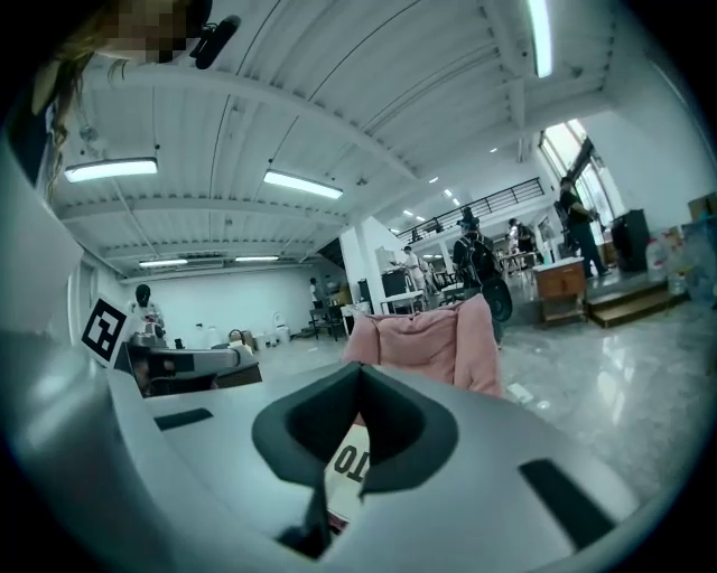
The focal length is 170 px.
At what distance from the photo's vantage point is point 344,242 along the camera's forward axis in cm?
417.2

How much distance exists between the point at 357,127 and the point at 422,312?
2.149 metres

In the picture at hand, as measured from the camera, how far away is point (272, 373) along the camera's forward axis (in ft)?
7.933

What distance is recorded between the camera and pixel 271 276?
456.0cm

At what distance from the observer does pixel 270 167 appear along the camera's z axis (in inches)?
72.25

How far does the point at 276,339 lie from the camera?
4406 mm

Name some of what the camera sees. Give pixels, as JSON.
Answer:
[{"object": "backpack", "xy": [481, 260]}]

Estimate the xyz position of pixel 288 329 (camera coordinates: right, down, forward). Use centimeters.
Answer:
(-209.3, 137.1, 458.5)

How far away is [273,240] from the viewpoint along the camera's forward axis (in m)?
4.119

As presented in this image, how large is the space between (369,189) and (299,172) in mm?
1346

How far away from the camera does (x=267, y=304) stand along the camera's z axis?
4.384 meters

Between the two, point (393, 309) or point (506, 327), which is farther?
point (393, 309)

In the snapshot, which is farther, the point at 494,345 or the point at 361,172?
the point at 361,172

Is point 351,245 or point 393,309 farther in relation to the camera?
point 351,245

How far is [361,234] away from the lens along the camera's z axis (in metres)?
3.584

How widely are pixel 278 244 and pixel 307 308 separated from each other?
2020mm

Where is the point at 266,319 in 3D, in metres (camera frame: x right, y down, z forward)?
(-2.649, 1.043, 4.318)

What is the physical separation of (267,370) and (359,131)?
382.6 cm
